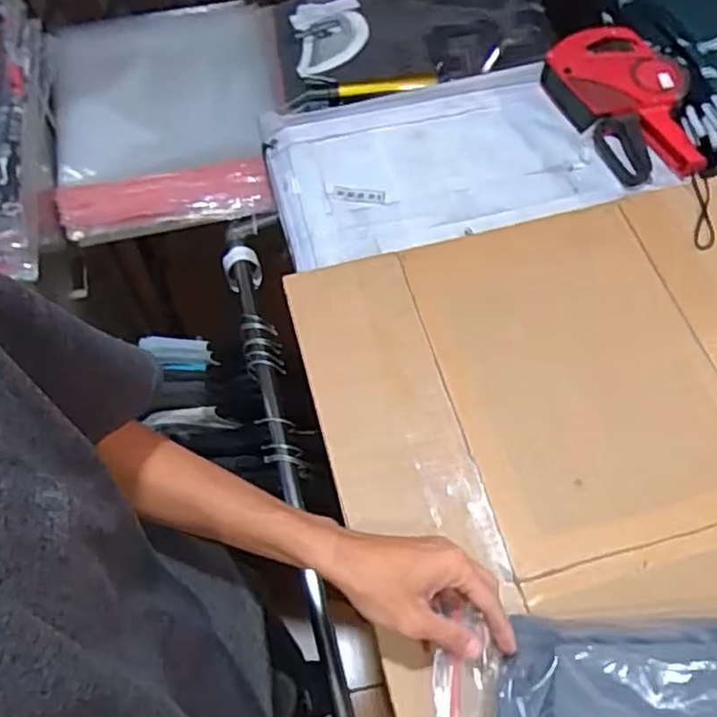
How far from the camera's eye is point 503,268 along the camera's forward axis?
2.407 feet

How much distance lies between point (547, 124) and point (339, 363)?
0.42 metres

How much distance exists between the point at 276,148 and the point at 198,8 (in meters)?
0.49

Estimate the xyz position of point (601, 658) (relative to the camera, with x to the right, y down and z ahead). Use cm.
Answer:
(18.0, 22.2, 49.7)

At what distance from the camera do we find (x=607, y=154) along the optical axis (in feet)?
2.67

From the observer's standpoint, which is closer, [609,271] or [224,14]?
[609,271]

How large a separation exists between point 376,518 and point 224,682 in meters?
0.19

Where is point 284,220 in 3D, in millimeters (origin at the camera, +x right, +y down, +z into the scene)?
(-86, -161, 797)

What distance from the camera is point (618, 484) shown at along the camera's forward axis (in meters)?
0.61

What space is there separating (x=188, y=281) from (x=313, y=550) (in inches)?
30.38

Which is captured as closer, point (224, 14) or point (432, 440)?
point (432, 440)

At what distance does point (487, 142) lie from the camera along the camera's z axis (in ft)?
2.74

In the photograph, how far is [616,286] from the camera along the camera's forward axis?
2.369 ft

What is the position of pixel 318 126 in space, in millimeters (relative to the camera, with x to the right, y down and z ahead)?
(-49, -287, 847)

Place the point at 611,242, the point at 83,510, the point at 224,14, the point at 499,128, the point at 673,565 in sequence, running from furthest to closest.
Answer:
1. the point at 224,14
2. the point at 499,128
3. the point at 611,242
4. the point at 673,565
5. the point at 83,510

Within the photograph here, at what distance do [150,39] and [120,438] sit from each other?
34.91 inches

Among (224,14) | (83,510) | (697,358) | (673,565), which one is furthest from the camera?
(224,14)

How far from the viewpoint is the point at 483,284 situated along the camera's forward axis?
0.72 meters

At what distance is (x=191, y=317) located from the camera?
120.6 cm

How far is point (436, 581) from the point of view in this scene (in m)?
0.50

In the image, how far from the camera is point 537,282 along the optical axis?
0.72 meters

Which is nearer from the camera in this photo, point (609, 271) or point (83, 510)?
point (83, 510)

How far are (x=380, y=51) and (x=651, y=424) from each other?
2.211 feet
